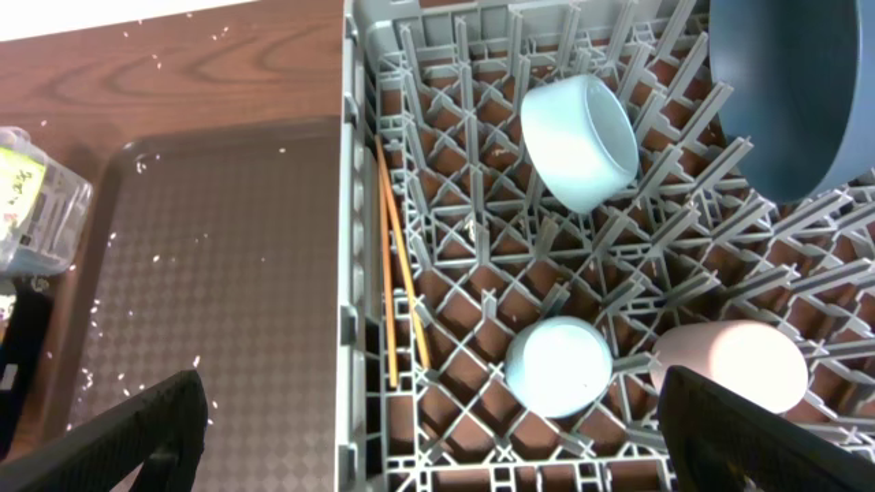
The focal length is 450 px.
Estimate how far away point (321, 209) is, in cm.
46.3
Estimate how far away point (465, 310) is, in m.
0.409
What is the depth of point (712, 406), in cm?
7.7
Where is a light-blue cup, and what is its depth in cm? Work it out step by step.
Location: (557, 362)
Edge pixels: (537, 324), (579, 408)
Apparent span = √((579 - 537)² + (408 - 324)²) = 94 px
Physical span ≈ 5.9 cm
Depth = focal length · physical span / apparent span = 450 · 5.9 / 94 = 28.2 cm
